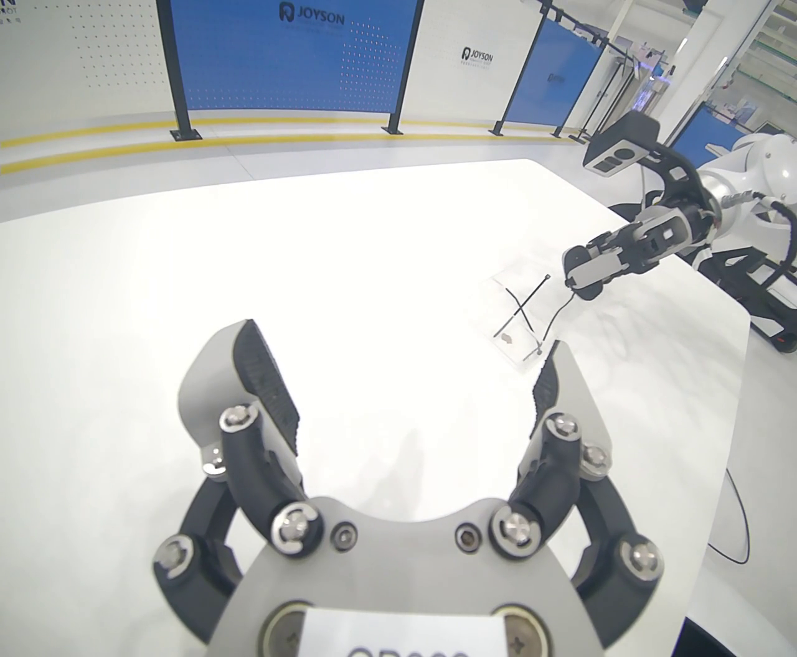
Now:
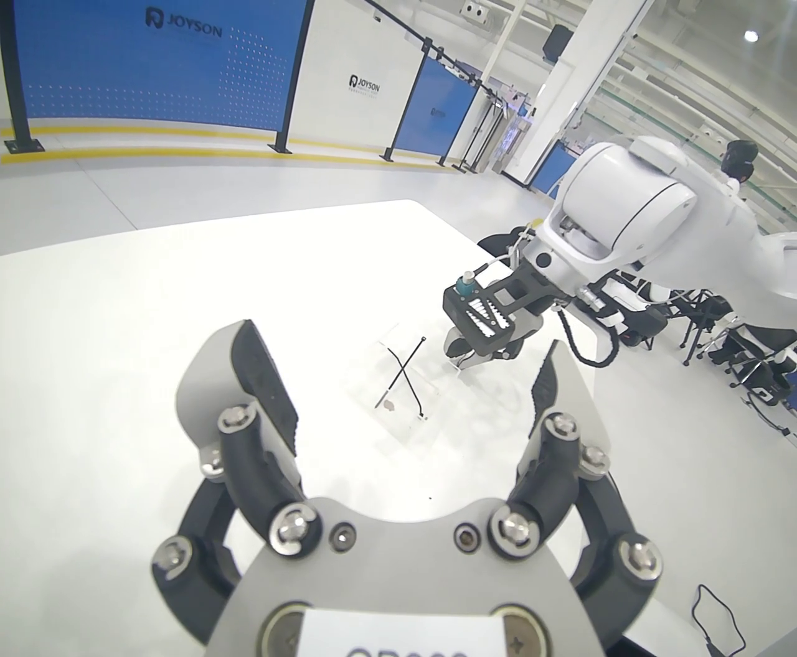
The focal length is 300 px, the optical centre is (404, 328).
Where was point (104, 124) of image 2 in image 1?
[248, 116]
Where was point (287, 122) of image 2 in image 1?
[400, 103]
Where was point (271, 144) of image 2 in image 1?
[385, 126]
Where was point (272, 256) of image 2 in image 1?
[396, 201]
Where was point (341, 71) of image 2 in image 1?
[454, 44]
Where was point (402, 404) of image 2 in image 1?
[520, 337]
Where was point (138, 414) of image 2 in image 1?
[296, 307]
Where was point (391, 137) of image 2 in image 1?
[502, 109]
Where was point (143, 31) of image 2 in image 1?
[277, 26]
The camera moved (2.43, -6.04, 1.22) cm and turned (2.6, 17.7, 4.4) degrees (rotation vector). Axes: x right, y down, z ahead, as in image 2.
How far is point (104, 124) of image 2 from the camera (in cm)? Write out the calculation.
Match in image 1: (248, 116)
Lens distortion: too large to triangulate
Depth ≈ 141.3 cm
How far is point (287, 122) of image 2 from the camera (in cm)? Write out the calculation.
Match in image 1: (400, 103)
Lens distortion: too large to triangulate
Depth ≈ 216.9 cm
